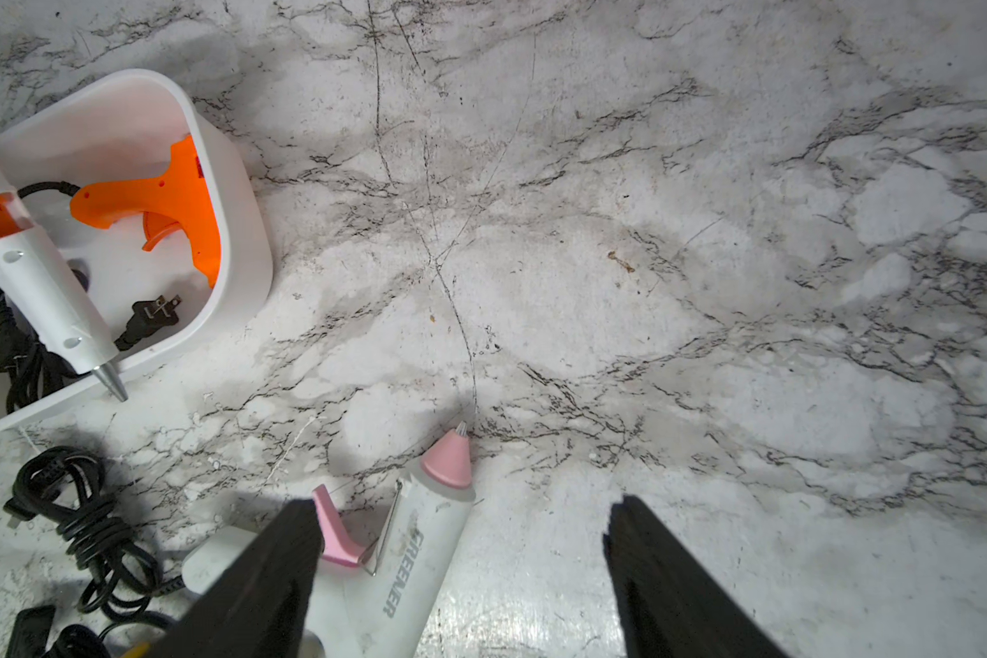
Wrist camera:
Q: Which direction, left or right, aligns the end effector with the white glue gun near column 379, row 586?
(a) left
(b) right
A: (a) left
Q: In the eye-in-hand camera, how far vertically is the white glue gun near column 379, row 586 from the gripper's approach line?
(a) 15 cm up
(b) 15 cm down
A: (b) 15 cm down
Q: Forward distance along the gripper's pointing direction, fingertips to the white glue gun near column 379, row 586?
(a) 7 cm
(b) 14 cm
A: (a) 7 cm
